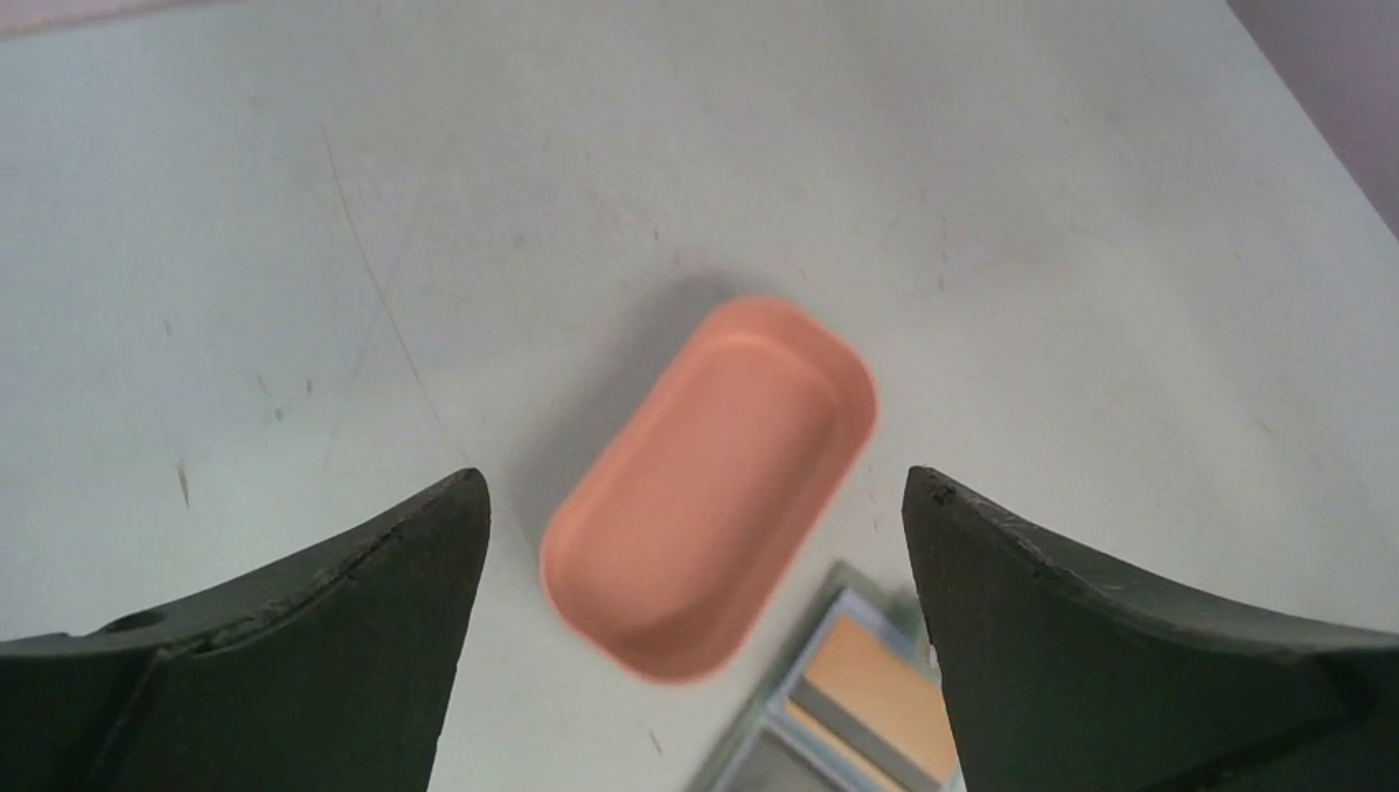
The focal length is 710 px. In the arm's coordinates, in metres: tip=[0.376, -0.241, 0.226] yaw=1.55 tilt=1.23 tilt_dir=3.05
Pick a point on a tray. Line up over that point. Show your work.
Tray: pixel (713, 485)
Spot straight below the gripper: (621, 577)
Gap right in the image ~ 0.046 m
Gap up in the image ~ 0.046 m
Image right, in the arm's axes = (cos(yaw), sin(yaw)) = (cos(1.55), sin(1.55)) = (0.021, 1.000)
Image up, in the arm's axes = (-sin(yaw), cos(yaw)) = (-1.000, 0.021)
Move = gap right * image right + gap up * image up = 0.046 * (0.021, 1.000) + 0.046 * (-1.000, 0.021) = (-0.045, 0.047) m
Target = tip + move = (0.376, -0.241) + (-0.045, 0.047) = (0.331, -0.194) m
Distance to move = sqrt((-0.045)**2 + 0.047**2) = 0.065 m
Already lined up (within 0.02 m)? 0.065 >= 0.02, so no
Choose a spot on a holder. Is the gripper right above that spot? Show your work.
Holder: pixel (842, 693)
Spot straight below the gripper: (621, 577)
Gap right in the image ~ 0.106 m
Gap up in the image ~ -0.054 m
Image right, in the arm's axes = (cos(yaw), sin(yaw)) = (cos(1.55), sin(1.55)) = (0.021, 1.000)
Image up, in the arm's axes = (-sin(yaw), cos(yaw)) = (-1.000, 0.021)
Move = gap right * image right + gap up * image up = 0.106 * (0.021, 1.000) + (-0.054) * (-1.000, 0.021) = (0.056, 0.105) m
Target = tip + move = (0.376, -0.241) + (0.056, 0.105) = (0.432, -0.136) m
Distance to move = sqrt(0.056**2 + 0.105**2) = 0.119 m
Lined up (within 0.02 m)? 0.119 >= 0.02, so no
